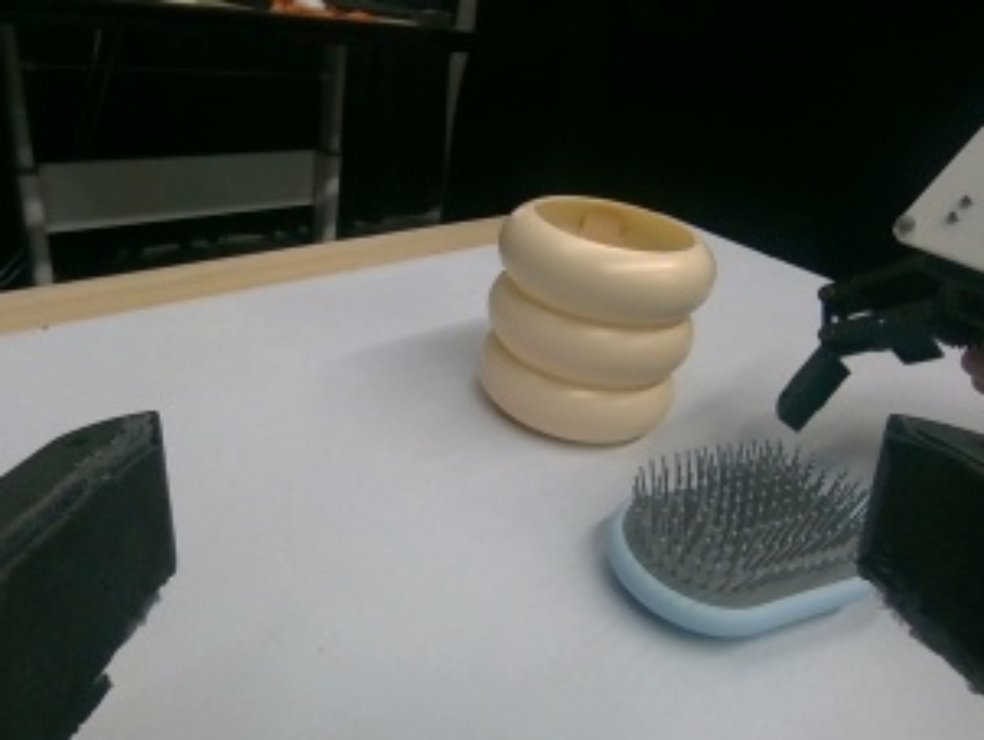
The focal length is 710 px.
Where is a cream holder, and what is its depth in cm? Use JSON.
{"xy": [604, 285], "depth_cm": 30.0}
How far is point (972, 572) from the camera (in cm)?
7.6
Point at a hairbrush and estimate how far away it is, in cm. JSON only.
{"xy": [734, 532], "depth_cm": 26.3}
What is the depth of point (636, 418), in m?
0.34
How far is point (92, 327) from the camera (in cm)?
37.3
